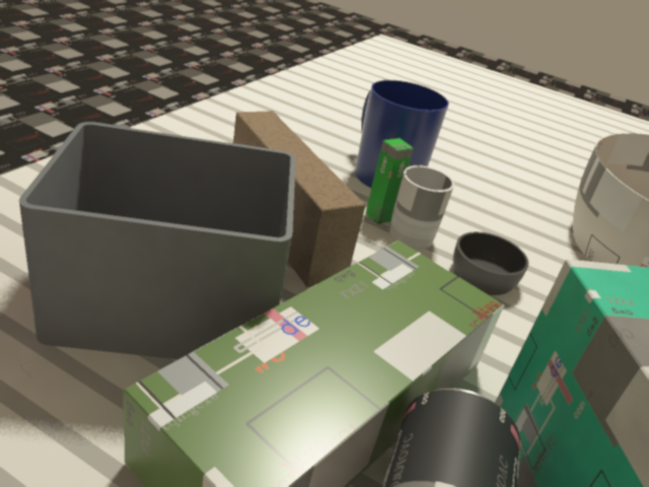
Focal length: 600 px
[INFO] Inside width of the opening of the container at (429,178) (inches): 1.7in
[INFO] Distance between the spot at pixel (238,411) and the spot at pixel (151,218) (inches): 8.7in
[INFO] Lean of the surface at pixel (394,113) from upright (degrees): 1°
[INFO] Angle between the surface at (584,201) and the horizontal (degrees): 84°
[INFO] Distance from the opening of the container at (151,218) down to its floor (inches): 4.0in
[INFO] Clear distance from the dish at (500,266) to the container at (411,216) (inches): 0.9in
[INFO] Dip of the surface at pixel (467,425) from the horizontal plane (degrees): 4°
